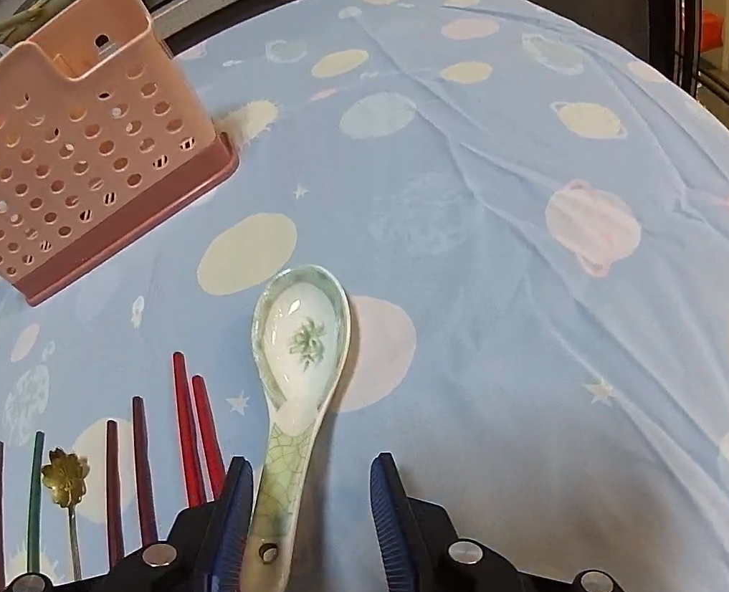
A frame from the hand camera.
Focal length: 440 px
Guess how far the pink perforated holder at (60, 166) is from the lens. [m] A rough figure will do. Depth: 0.20 m.
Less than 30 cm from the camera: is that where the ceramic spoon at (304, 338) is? yes
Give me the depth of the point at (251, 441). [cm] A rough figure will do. The point at (251, 441) sits about 15 cm away.
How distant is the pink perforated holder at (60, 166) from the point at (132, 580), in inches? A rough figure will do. Approximately 9 in.
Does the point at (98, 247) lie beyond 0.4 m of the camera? no
